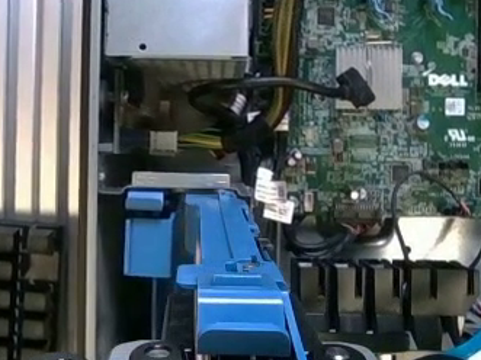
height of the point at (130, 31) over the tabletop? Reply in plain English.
It's 166 mm up.

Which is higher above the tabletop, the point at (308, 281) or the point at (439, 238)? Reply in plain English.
It's the point at (308, 281).

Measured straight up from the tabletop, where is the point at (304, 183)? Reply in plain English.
It's 16 mm up.

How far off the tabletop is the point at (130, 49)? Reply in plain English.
Its height is 166 mm.

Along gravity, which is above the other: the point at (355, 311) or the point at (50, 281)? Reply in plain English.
It's the point at (355, 311).

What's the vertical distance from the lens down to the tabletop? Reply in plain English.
It's 414 mm up.

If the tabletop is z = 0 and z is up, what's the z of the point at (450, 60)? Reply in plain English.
It's 16 mm up.

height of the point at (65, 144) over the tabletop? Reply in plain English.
Its height is 0 mm.

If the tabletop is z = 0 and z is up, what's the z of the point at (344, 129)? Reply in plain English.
Its height is 16 mm.

